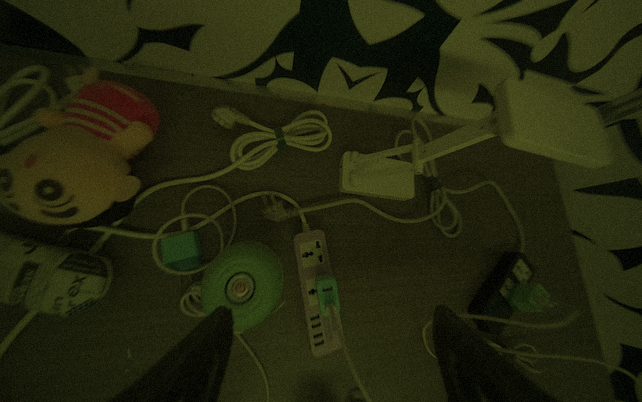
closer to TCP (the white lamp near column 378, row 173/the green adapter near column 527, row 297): the white lamp
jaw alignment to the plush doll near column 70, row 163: 27 centimetres to the left, then 1 centimetre up
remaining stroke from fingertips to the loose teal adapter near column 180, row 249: 17 centimetres
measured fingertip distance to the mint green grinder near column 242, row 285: 16 centimetres
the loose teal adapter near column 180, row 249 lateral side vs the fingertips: left
